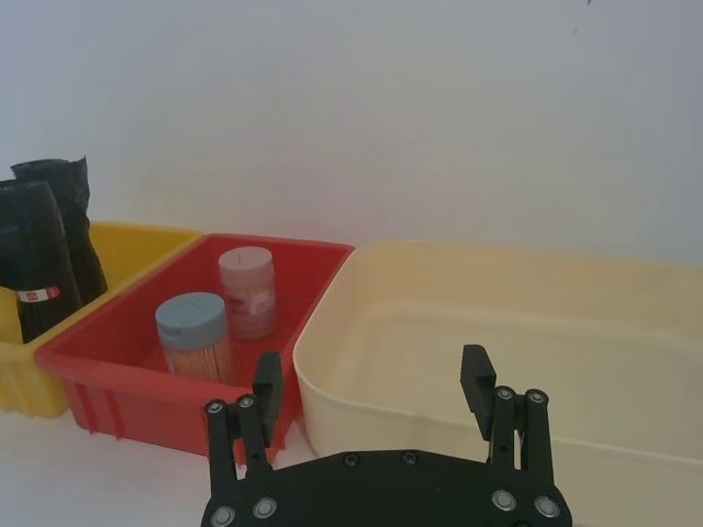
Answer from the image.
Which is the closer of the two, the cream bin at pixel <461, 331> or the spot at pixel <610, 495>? spot at pixel <610, 495>
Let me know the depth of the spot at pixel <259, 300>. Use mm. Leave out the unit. 402
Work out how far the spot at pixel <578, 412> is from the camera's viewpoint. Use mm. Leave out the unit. 341
